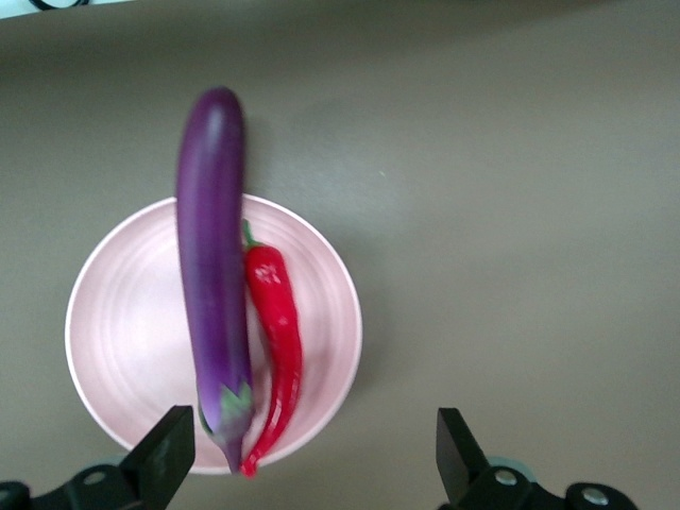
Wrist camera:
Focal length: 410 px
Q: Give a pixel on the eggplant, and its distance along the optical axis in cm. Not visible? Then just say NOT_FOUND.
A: <214, 276>, 26 cm
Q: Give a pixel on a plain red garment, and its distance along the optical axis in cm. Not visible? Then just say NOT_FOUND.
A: NOT_FOUND
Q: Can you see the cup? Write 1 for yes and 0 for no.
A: 0
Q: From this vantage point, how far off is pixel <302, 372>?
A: 31 cm
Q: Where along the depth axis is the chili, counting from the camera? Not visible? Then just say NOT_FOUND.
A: 29 cm
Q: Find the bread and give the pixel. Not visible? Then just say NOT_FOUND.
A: NOT_FOUND
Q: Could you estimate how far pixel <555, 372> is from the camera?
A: 35 cm
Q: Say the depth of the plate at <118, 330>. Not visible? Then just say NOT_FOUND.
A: 29 cm
